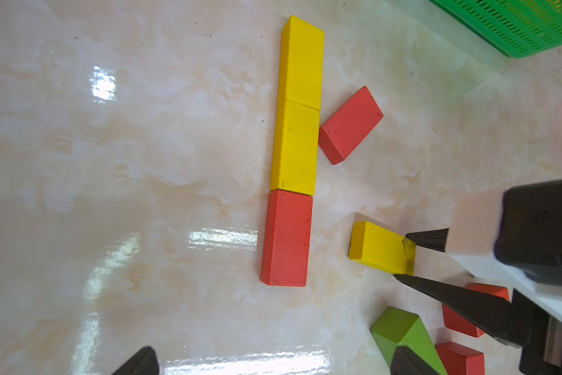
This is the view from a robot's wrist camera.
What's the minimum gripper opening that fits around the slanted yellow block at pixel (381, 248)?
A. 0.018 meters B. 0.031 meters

B

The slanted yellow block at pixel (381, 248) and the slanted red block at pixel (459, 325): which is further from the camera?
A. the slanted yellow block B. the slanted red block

B

